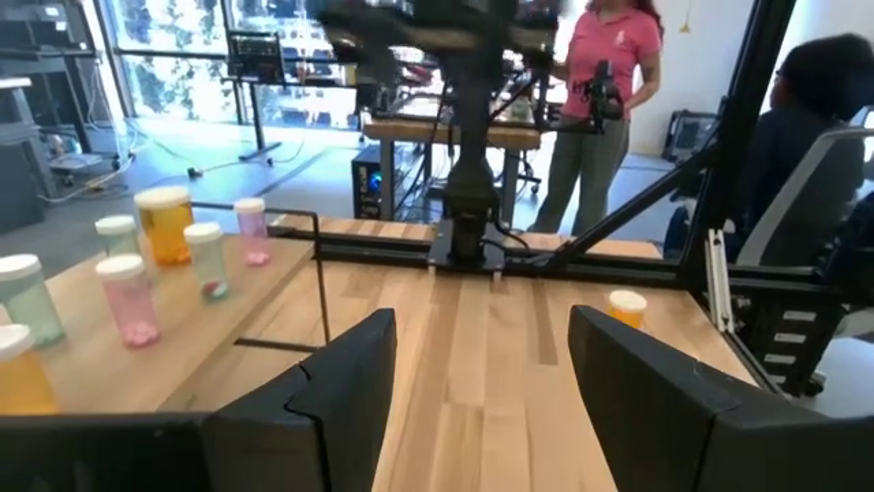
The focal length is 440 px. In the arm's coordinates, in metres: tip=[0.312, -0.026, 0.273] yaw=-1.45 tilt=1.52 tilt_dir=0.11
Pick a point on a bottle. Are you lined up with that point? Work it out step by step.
Bottle: at (25, 298)
Spot straight below the gripper: below the picture
Offset right in the picture ≈ -0.282 m
Offset up in the picture ≈ 0.162 m
Picture right, in the arm's axes = (cos(yaw), sin(yaw)) = (cos(-1.45), sin(-1.45)) = (0.121, -0.993)
Picture up, in the arm's axes = (-sin(yaw), cos(yaw)) = (0.993, 0.121)
Move = offset right × picture right + offset up × picture up = -0.282 × (0.121, -0.993) + 0.162 × (0.993, 0.121) = (0.127, 0.300) m
Target = tip + move = (0.312, -0.026) + (0.127, 0.300) = (0.439, 0.274) m
Length of the move = √(0.127² + 0.300²) = 0.326 m
Lined up (within 0.02 m)? 0.326 ≥ 0.02, so no
